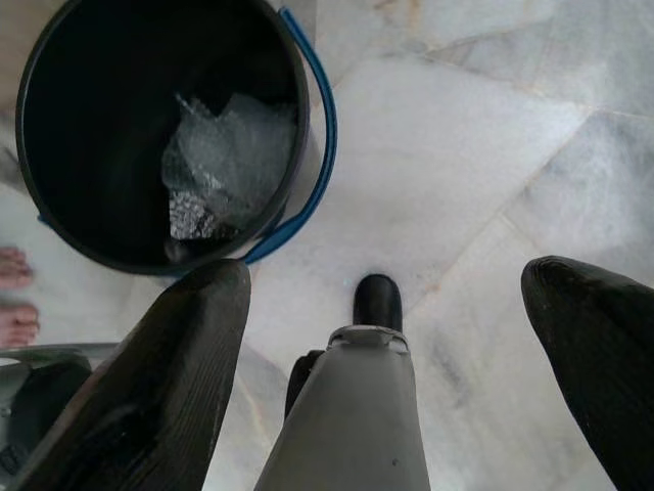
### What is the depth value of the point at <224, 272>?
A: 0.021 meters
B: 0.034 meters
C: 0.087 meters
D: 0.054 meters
C

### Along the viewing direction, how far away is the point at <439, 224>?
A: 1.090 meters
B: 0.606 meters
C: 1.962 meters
B

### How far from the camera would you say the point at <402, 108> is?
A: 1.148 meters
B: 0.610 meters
B

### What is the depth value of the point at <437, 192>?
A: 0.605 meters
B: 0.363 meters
A

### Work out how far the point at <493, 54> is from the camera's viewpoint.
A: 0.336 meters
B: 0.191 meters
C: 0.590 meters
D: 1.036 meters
C

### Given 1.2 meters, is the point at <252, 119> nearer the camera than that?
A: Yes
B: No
A

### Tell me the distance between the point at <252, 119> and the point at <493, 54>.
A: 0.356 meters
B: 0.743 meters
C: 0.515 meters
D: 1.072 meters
A

